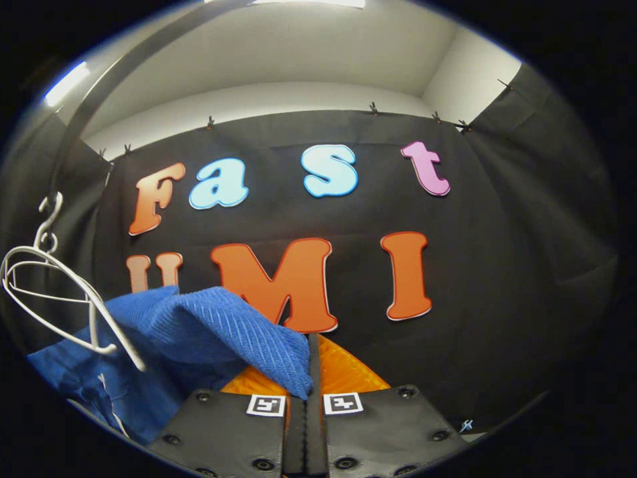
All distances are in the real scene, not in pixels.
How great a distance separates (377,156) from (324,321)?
0.738 meters

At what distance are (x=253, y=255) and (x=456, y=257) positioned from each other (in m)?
0.735

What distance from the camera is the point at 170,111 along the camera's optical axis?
1.275 meters

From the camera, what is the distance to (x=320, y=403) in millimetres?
64

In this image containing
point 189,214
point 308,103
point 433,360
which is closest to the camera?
point 433,360

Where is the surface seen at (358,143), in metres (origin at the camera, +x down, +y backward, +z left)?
(-0.469, -0.825, -0.181)

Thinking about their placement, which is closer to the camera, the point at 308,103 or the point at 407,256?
the point at 407,256

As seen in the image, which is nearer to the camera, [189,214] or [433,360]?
[433,360]

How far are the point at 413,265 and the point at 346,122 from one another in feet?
2.556

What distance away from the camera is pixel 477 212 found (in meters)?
0.728

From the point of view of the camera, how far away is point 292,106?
3.656 feet

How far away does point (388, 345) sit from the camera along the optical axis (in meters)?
0.588

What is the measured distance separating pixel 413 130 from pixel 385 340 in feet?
3.483

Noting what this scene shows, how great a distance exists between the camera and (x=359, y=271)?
666 mm

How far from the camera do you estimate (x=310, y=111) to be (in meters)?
0.905

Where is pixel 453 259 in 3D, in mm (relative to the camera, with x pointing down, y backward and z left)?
(80, -670, -502)

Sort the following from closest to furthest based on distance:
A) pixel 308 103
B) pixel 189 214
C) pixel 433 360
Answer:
pixel 433 360
pixel 189 214
pixel 308 103

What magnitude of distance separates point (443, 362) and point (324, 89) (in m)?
1.875

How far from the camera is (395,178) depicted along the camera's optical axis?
763 millimetres

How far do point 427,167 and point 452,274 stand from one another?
50.6cm

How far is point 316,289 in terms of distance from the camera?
65.4 centimetres

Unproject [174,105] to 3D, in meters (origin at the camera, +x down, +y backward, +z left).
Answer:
(-1.496, -1.302, 1.340)
